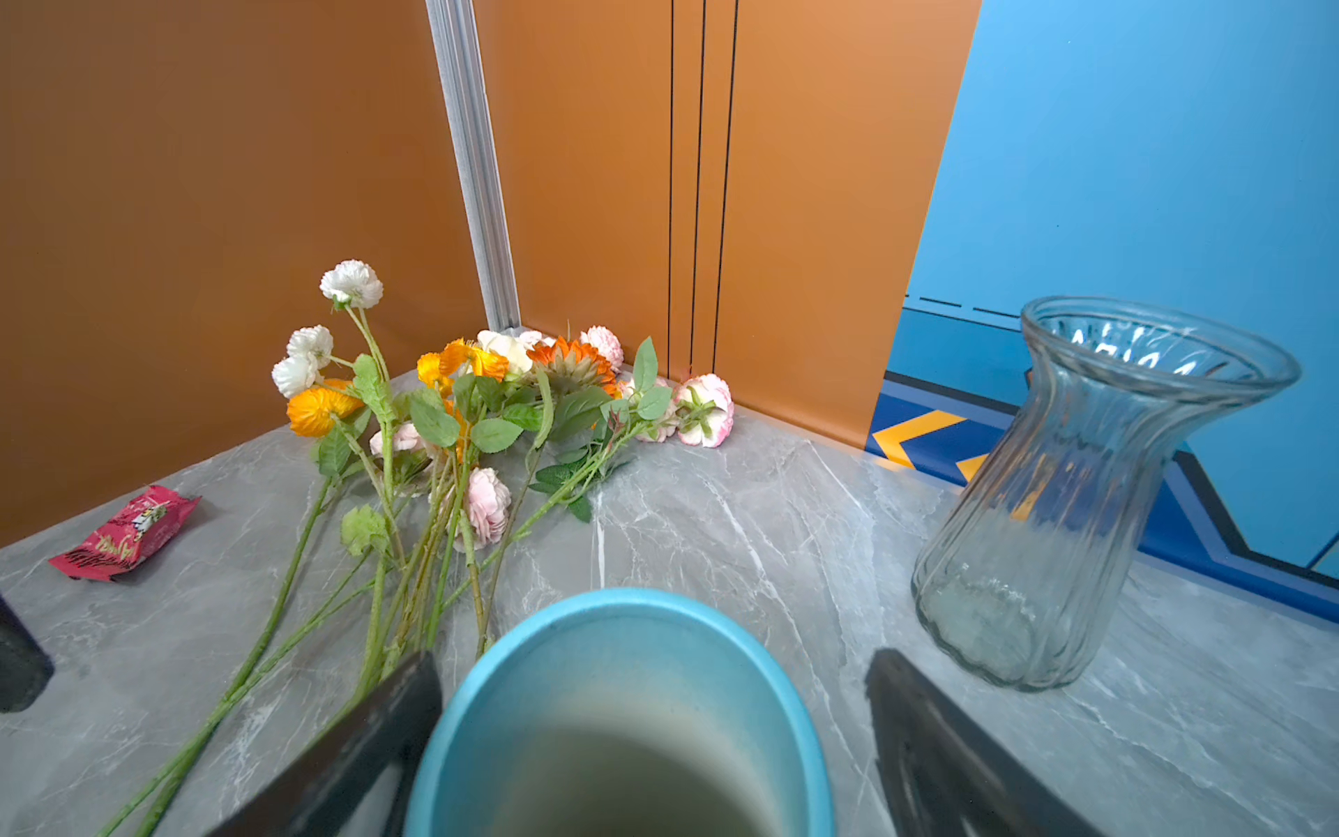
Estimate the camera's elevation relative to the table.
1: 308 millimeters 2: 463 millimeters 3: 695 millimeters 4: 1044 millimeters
1

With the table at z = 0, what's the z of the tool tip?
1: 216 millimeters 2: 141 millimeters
1

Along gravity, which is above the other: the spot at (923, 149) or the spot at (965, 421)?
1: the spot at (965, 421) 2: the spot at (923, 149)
2

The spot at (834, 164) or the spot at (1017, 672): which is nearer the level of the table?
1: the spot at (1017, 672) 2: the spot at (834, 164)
1

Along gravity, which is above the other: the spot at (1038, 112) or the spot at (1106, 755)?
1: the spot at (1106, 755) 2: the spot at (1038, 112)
2

